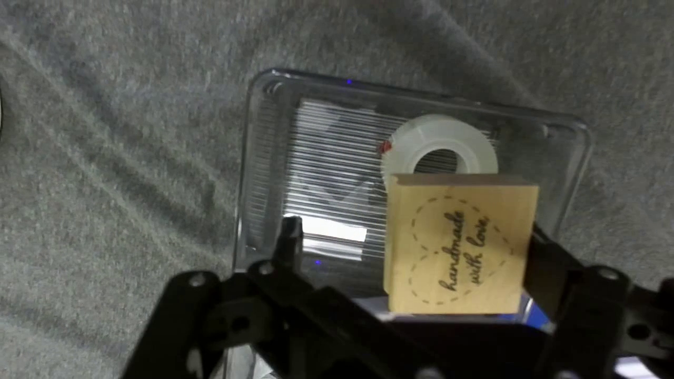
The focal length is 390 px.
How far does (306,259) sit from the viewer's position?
0.727 ft

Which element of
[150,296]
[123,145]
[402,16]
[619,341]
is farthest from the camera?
[150,296]

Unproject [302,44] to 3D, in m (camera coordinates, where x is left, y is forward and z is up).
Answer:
(0.017, 0.188, 0.072)

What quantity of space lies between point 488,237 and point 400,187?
36 millimetres

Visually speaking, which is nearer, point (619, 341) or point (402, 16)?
point (619, 341)

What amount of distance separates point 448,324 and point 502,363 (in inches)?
0.61

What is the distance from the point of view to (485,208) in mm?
135

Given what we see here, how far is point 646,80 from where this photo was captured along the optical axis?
0.188 m

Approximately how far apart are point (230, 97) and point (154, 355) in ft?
0.470

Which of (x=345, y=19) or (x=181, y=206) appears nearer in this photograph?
(x=345, y=19)

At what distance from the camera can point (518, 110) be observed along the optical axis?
0.633 feet

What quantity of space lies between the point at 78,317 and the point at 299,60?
0.213m

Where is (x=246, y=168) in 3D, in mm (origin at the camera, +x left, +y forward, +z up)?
(48, 208, 13)

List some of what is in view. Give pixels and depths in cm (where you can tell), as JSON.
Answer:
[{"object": "wooden stamp block", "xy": [463, 247], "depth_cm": 13.8}, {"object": "clear plastic box", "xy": [421, 91]}]

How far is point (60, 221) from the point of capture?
22.4 centimetres

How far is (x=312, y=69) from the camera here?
191 mm

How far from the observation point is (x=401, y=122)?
19.6cm

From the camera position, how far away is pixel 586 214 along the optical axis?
0.212 meters
